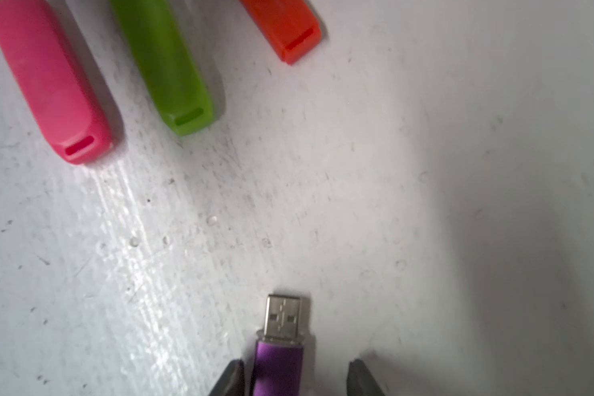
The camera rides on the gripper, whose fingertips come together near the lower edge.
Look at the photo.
Operator: what depth is the pink drive at pixel (47,71) at
Answer in centimeters. Reply in plain English.
Robot: The pink drive at pixel (47,71) sits about 9.1 centimetres away.
Operator: what depth is the purple usb drive at pixel (275,382) at
Answer in centimeters. Reply in plain English.
Robot: The purple usb drive at pixel (275,382) sits about 9.2 centimetres away.
Operator: distance left right from fingers to the purple usb drive at pixel (275,382) in centimeters? Reply in plain English.
Robot: From here, 0.7 centimetres to the left.
Operator: What lateral offset separates the pink drive at pixel (47,71) from the gripper's fingertips in centimeters? Reply in plain English.
Robot: From here, 8.4 centimetres to the left.
Operator: Looking through the wrist camera, do I go up or down to face the pink drive at pixel (47,71) head-on? Reply in plain English.
Robot: It has to go up to point at the pink drive at pixel (47,71).
